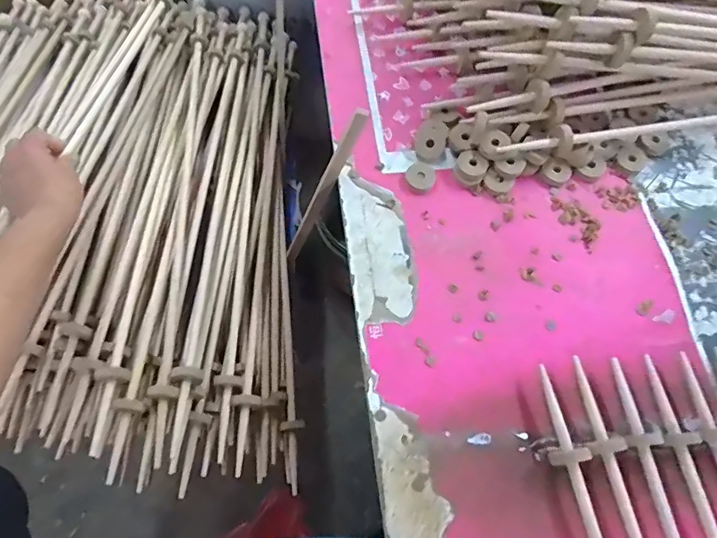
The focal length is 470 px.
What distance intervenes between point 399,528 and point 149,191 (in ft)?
1.676

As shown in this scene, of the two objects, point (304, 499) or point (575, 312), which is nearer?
point (575, 312)

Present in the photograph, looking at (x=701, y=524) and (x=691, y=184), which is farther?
(x=691, y=184)

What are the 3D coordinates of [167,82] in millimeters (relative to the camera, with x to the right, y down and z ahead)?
(-296, -288, 719)

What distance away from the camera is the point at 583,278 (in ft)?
1.696

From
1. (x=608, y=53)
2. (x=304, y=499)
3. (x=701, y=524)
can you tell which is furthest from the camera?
(x=304, y=499)

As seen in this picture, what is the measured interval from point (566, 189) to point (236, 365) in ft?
1.467

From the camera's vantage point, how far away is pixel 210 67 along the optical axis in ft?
2.390

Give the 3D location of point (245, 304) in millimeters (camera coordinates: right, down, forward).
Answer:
(-150, 48, 610)

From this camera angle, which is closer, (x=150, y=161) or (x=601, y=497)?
(x=601, y=497)

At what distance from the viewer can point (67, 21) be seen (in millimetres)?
767

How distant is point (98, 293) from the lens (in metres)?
0.562

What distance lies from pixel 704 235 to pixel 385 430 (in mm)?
426

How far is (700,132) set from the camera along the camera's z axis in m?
0.597

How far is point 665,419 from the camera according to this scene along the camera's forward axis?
17.55 inches

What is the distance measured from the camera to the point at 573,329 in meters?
0.492

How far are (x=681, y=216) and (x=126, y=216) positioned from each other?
26.65 inches

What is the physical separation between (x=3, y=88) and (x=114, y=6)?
0.724 feet

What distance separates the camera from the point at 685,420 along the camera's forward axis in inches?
18.08

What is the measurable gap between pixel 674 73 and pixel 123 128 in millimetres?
734

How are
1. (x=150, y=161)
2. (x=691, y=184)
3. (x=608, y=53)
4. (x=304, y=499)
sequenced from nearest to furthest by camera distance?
(x=608, y=53)
(x=691, y=184)
(x=150, y=161)
(x=304, y=499)

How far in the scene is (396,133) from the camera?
1.874 feet

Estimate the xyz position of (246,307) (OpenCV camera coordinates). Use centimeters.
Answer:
(-14.9, 5.2, 60.9)
